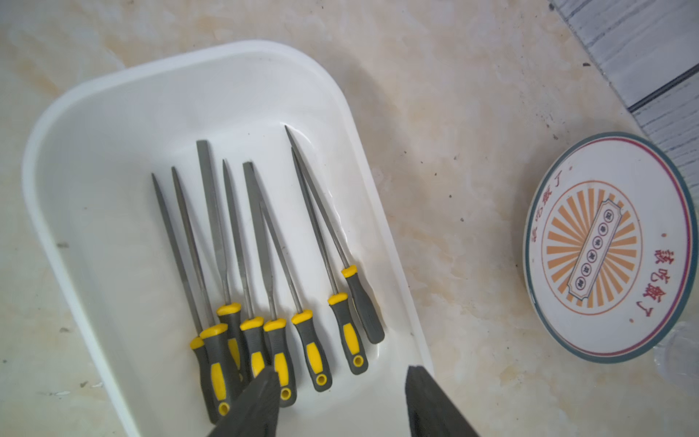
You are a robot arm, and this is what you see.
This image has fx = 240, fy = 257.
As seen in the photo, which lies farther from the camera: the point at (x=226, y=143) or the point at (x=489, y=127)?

point at (x=489, y=127)

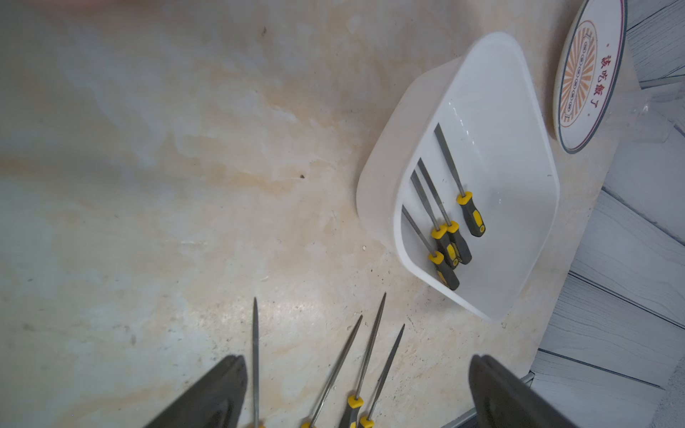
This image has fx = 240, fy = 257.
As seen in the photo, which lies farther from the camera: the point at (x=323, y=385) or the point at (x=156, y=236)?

point at (x=323, y=385)

